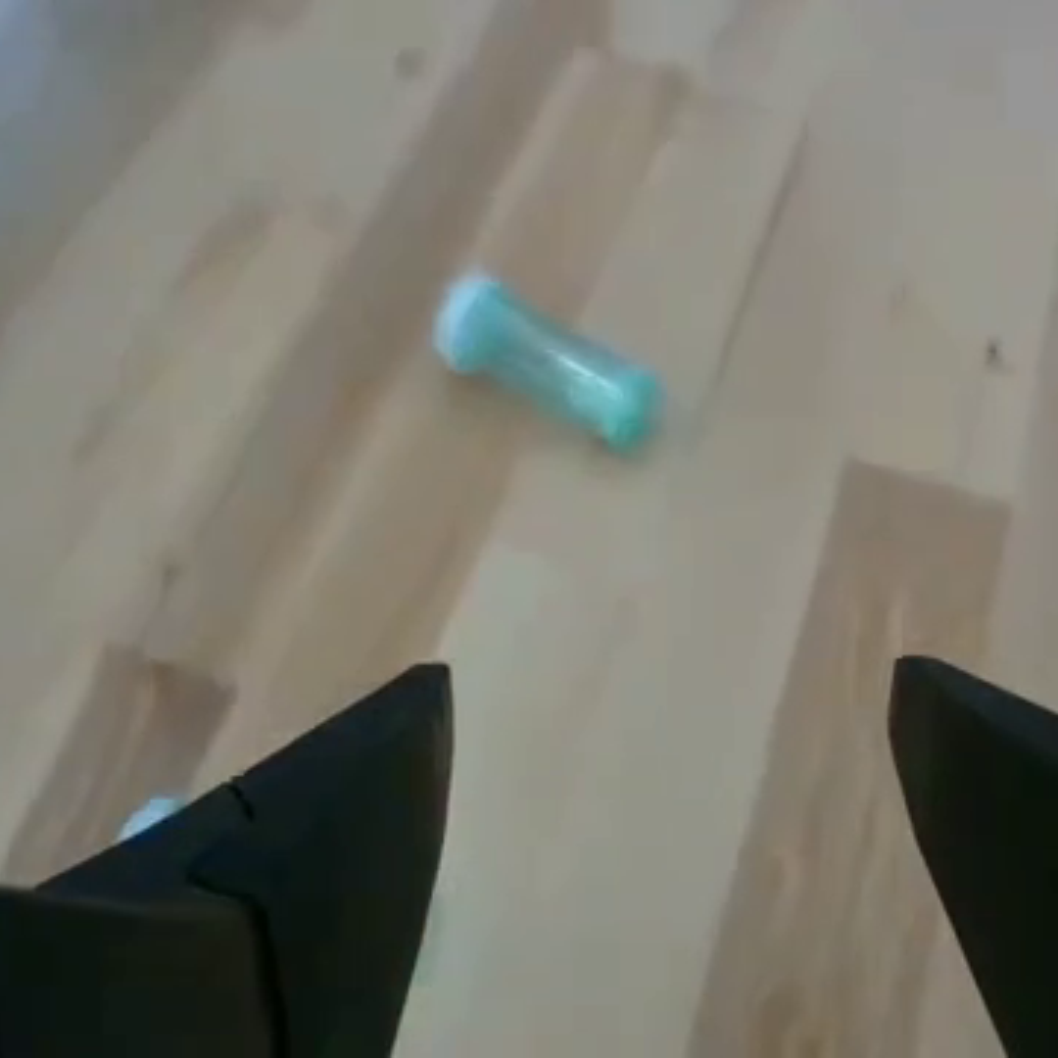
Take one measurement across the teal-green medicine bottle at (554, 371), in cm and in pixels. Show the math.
Physical size ~ 6.8 cm
Opposite edges: (443, 305), (653, 430)
Apparent size = sqrt((653 - 443)**2 + (430 - 305)**2) = 244 px
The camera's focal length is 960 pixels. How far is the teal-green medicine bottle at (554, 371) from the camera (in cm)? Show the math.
Depth = focal length * physical size / apparent size = 960 * 6.8 / 244 = 26.8 cm
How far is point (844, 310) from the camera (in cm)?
29.6
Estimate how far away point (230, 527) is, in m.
0.268
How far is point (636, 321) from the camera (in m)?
0.296
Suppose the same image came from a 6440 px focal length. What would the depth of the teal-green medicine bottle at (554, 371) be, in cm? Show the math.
Depth = focal length * physical size / apparent size = 6440 * 6.8 / 244 = 179.5 cm
